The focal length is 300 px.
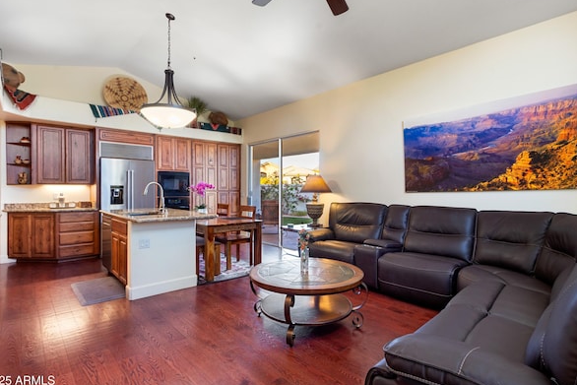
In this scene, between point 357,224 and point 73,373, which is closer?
point 73,373

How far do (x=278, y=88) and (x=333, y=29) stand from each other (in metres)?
1.91

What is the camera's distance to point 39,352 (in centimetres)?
229

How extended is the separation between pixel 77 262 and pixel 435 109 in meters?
6.04

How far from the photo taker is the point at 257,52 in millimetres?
4457

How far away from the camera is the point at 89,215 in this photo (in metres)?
5.31

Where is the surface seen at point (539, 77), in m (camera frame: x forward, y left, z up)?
(2.93, -2.57, 1.18)

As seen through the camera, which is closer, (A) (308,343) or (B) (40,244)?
(A) (308,343)

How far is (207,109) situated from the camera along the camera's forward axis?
6964mm

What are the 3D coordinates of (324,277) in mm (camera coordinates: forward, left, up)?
(2529, -312, -721)

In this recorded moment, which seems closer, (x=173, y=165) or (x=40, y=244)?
(x=40, y=244)

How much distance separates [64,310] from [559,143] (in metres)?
5.18

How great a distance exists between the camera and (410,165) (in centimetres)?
397

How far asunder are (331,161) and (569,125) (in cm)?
304

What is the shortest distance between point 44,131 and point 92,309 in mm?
3663

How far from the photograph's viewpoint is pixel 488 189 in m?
3.30

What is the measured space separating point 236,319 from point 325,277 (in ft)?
3.13

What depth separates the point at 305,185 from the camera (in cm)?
470

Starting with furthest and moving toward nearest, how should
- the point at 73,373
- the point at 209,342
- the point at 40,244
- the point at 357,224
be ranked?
the point at 40,244, the point at 357,224, the point at 209,342, the point at 73,373

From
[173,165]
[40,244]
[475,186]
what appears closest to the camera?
[475,186]

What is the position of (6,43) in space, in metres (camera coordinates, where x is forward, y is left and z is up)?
(4.44, 4.08, 2.16)

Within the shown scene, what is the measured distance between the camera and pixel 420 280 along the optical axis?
9.60ft

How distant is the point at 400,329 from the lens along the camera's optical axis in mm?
2549
